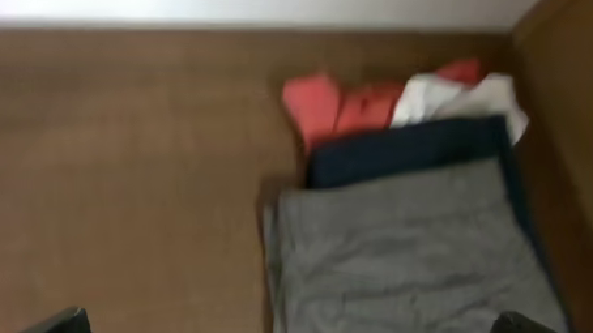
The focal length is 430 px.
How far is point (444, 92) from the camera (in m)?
0.449
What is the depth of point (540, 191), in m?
0.484
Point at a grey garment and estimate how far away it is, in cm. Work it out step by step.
Pixel: (402, 263)
Endpoints: (274, 321), (545, 277)
Span in the image = sqrt((545 - 274)**2 + (321 - 277)**2) = 275 px
Physical span ~ 24.6 cm
Depth = focal length * physical span / span in the image = 430 * 24.6 / 275 = 38.5 cm
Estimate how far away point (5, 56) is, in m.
0.393
